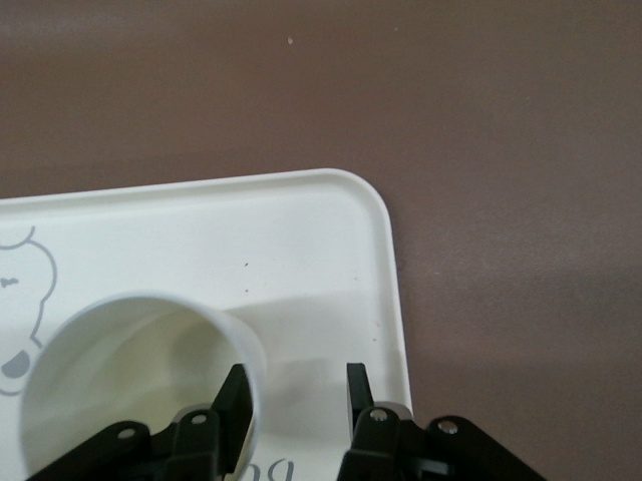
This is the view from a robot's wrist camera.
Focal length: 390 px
Compare the white cup at (129, 387) with point (186, 159): which one is closer to the camera? Format: JSON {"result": "white cup at (129, 387)"}
Figure out whether point (98, 26) or point (341, 363) is nearer the camera. Format: JSON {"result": "point (341, 363)"}
Give the depth of point (570, 62) relative to the camera. Measure in centimetres. Format: JSON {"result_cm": 23.1}
Guess how far point (382, 183) is from the lens. Measure in centimetres. Format: JSON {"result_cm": 22.1}
Tell me the distance from the viewpoint to point (349, 318). Measure in centimetres. Format: JSON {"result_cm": 20.7}
Give me the range from the camera to point (156, 426). Measure in centimetres. Format: JSON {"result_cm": 19.1}
What's the distance between the white cup at (129, 387) and point (156, 426) in centimetres? Format: JSON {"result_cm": 2.7}
